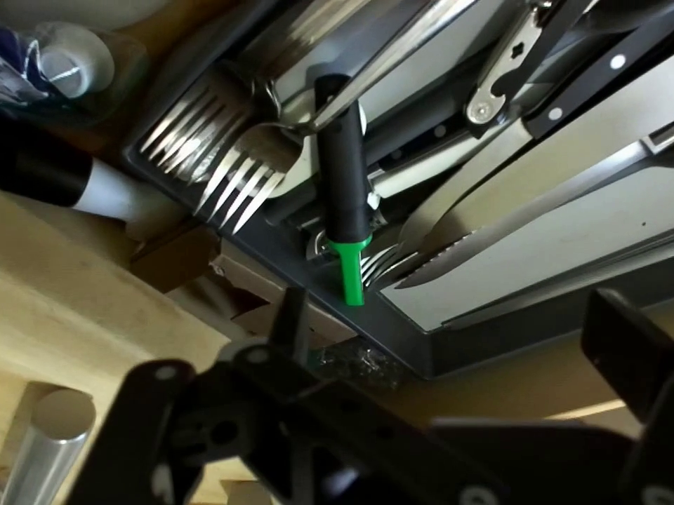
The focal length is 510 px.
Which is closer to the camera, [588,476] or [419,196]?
[588,476]

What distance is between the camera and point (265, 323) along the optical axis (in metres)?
0.409

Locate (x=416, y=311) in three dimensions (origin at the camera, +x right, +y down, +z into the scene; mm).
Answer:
(71, 52, 455)

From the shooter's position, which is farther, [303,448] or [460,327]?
[460,327]

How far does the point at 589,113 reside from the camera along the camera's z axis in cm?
28.3

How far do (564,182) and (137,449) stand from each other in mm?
303

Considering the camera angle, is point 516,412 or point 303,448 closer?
point 303,448

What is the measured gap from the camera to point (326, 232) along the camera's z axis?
34.6 centimetres

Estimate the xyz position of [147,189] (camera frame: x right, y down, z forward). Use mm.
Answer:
(-126, -42, 344)

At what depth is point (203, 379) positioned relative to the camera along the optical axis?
11.6 cm

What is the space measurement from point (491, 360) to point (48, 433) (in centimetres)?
34.5

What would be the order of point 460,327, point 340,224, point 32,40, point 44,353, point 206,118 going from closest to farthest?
point 44,353 < point 32,40 < point 206,118 < point 340,224 < point 460,327

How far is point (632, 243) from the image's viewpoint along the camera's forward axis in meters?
0.381

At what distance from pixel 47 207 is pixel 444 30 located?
0.880 ft

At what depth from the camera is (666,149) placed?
299 millimetres

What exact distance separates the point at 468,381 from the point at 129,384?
394 mm

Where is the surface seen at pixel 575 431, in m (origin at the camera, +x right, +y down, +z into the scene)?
(0.044, 0.033, 0.094)

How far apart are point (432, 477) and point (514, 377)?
1.286ft

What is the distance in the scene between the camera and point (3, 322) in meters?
0.165

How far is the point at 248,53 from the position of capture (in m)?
0.269

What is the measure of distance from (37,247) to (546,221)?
12.66 inches

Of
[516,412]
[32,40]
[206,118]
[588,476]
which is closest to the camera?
[588,476]

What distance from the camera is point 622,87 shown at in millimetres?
271
